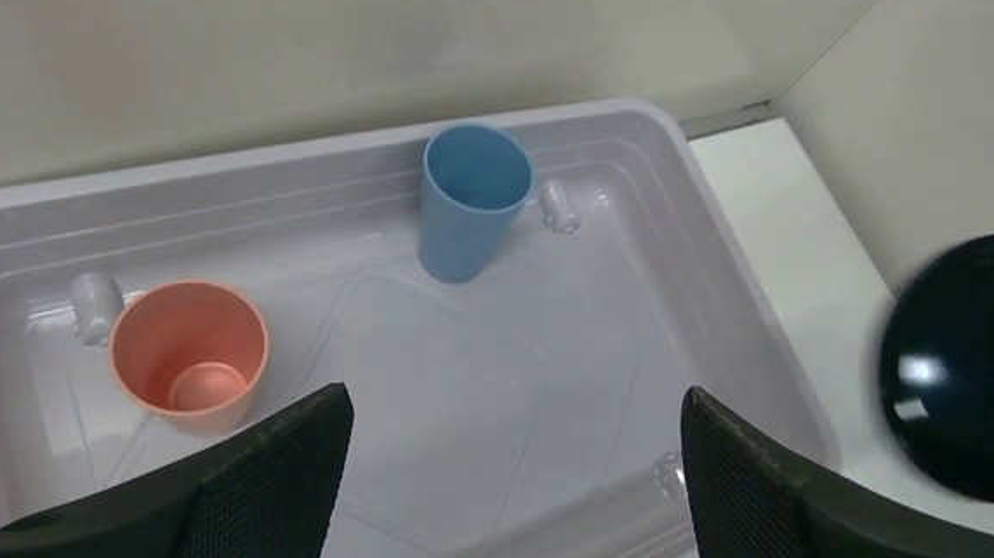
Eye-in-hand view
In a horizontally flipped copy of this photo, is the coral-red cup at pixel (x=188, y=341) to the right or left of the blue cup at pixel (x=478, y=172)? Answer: right
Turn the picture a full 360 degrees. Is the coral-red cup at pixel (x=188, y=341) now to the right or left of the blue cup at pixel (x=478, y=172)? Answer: left
